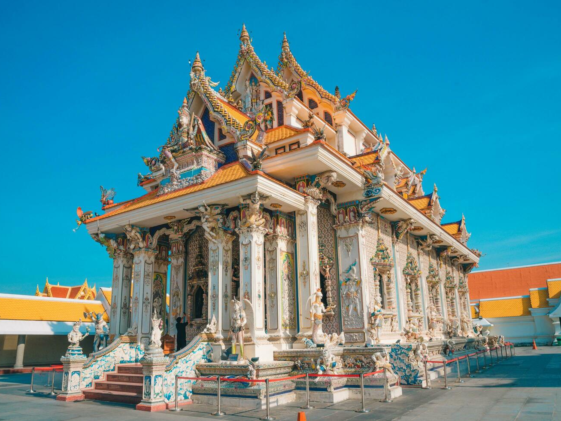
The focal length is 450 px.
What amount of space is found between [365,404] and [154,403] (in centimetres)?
452

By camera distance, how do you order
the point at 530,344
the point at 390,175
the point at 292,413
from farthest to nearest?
the point at 530,344
the point at 390,175
the point at 292,413

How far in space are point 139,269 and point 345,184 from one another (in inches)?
286

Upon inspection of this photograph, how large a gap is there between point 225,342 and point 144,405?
268cm

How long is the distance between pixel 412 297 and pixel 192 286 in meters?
8.75

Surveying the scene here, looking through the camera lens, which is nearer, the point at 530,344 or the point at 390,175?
the point at 390,175

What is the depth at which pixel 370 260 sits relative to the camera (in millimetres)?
14317

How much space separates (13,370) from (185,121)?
14.6 meters

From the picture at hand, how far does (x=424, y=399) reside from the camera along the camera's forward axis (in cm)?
1001

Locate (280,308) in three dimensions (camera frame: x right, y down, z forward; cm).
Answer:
(1, 263, 1214)

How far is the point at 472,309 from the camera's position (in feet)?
118

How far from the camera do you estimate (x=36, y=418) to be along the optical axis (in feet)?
29.2

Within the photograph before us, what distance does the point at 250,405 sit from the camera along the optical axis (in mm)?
9506

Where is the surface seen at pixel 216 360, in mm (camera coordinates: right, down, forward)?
(-1618, 3797, 11470)

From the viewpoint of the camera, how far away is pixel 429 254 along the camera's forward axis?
69.4ft

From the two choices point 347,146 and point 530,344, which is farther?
point 530,344

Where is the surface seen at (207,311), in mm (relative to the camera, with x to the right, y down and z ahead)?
(-2282, 3180, 14264)

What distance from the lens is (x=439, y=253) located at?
75.6 feet

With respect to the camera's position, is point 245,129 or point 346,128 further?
point 346,128

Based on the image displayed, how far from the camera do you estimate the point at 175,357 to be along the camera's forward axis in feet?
34.8

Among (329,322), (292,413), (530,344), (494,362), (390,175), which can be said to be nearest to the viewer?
(292,413)

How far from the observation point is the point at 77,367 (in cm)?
1201

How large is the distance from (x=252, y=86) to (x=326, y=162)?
6.93m
